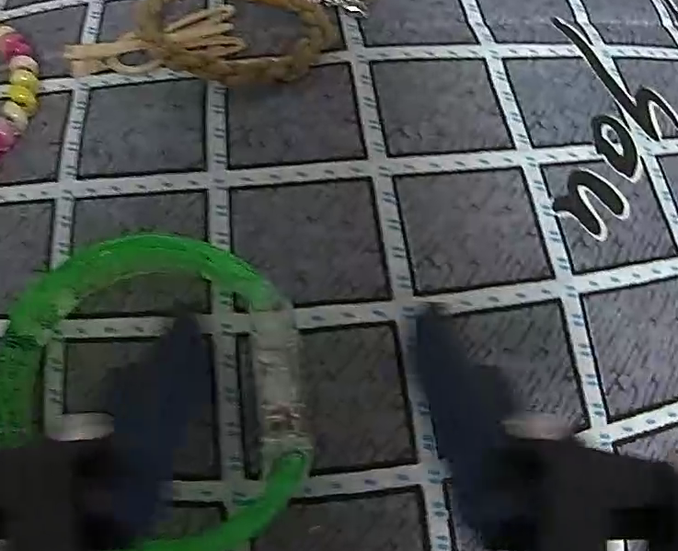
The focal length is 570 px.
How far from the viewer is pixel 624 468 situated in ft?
0.243

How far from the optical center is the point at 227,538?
0.104 metres

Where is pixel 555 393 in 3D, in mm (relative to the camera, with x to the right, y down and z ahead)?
(52, 30, 129)

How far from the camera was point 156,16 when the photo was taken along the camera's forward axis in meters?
0.162

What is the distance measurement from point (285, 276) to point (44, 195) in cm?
7.1

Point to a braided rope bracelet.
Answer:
(227,29)

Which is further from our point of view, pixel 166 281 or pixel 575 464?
pixel 166 281

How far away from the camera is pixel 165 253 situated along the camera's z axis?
0.127 meters

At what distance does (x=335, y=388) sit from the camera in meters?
0.127

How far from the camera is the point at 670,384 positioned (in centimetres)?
13.0

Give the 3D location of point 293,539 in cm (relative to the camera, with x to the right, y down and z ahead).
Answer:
(-0.9, 5.8, 11.4)

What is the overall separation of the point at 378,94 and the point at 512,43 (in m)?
0.052

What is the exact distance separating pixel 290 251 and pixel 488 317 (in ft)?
0.168

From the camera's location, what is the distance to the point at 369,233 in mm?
142

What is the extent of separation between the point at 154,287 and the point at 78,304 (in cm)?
2.0

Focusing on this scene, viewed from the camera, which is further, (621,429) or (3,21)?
(3,21)

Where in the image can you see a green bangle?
(145, 388)

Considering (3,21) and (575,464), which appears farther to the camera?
(3,21)

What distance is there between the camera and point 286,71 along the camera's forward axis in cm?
15.5
